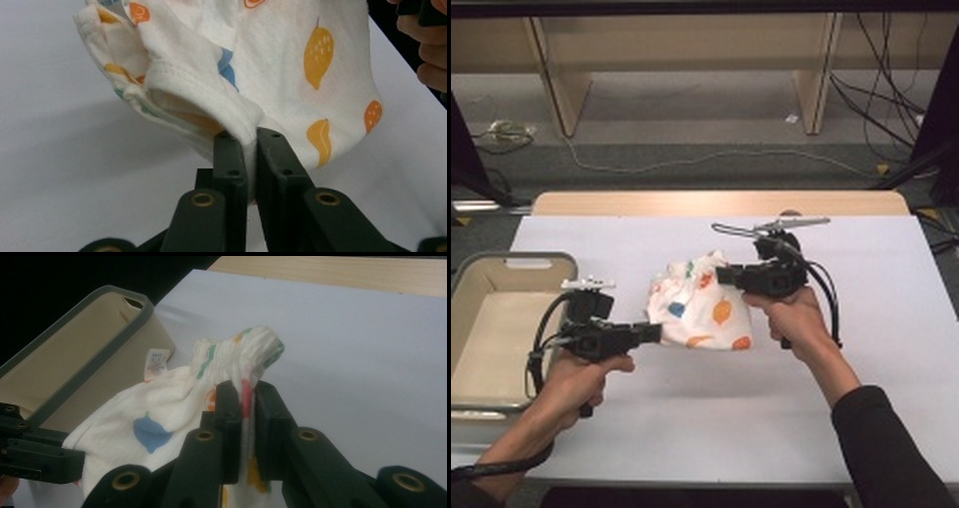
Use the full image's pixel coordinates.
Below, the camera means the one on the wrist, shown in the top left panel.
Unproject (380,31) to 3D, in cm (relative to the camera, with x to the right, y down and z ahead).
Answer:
(26.8, -16.1, 50.2)

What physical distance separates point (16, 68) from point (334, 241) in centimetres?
22.5

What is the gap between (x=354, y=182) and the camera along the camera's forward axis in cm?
29.8

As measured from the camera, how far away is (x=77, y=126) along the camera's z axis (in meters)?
0.200

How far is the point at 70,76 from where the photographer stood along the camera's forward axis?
215 mm

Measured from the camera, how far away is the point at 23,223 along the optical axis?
0.161 metres

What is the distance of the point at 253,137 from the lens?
0.097 metres

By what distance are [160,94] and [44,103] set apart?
145 mm

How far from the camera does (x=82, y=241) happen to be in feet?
0.557

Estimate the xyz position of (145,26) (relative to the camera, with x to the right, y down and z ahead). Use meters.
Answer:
(-0.025, -0.032, 0.093)

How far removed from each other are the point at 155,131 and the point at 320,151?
13.3 centimetres

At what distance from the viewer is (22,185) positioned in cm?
16.9

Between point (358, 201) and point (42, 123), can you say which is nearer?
point (42, 123)

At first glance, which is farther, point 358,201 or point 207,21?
point 358,201

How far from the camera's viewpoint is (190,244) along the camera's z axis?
0.178 feet

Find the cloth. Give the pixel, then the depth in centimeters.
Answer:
(207, 105), 8.9 centimeters

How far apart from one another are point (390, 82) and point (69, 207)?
0.443m

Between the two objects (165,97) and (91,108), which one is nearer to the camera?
(165,97)
